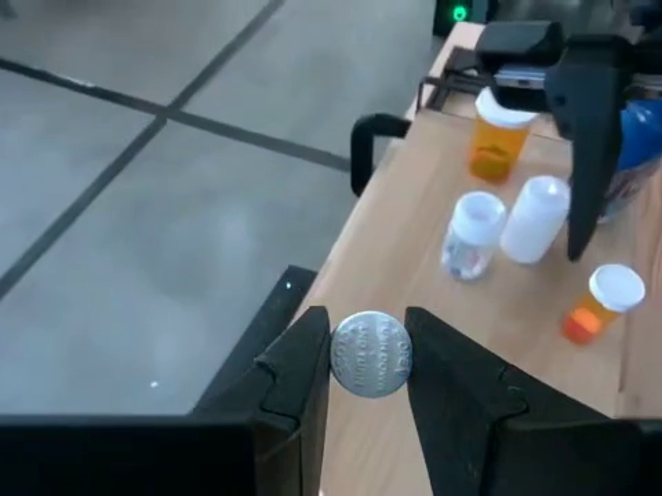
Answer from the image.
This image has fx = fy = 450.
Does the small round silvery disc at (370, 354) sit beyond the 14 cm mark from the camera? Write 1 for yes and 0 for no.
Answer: 0
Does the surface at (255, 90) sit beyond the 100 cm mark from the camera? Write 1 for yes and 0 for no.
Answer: 1
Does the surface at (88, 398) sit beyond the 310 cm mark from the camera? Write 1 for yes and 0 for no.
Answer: 0
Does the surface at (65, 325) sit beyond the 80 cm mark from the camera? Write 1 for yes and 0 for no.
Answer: 1
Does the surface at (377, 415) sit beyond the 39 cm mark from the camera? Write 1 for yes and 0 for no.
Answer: 0
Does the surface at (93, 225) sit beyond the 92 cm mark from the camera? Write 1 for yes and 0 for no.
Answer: 1
